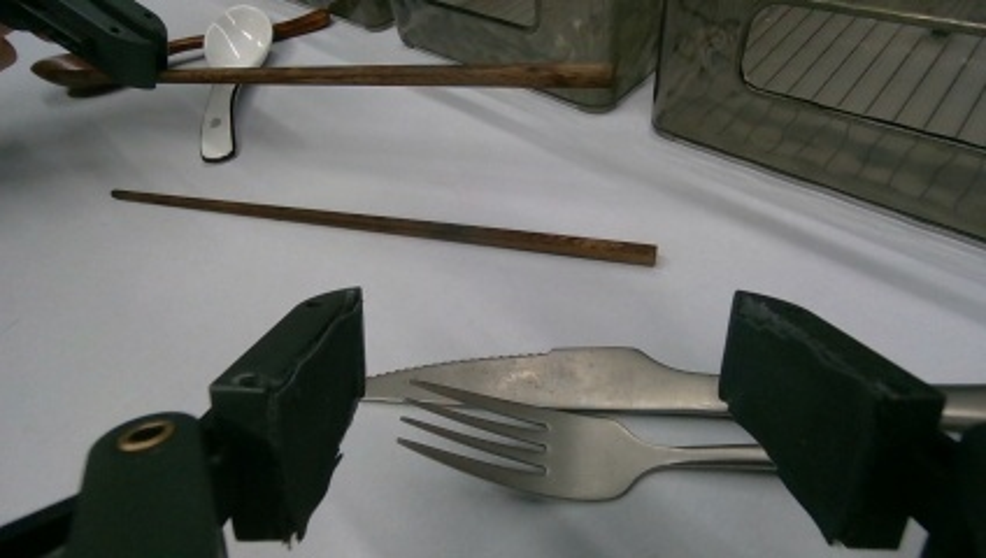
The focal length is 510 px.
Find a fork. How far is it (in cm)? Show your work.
Position in the image: (587, 459)
Opposite edges: (577, 499), (593, 417)
Size in the image = √((593 - 577)² + (499 - 417)²) = 84 px
Actual size ≈ 2.2 cm
Depth = focal length · actual size / size in the image = 510 · 2.2 / 84 = 13.4 cm
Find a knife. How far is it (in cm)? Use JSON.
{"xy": [580, 377], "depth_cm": 14.8}
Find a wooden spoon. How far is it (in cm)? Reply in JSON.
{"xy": [63, 70], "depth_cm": 31.0}
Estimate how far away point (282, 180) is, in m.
0.234
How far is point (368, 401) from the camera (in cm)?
15.4
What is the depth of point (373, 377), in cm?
15.8
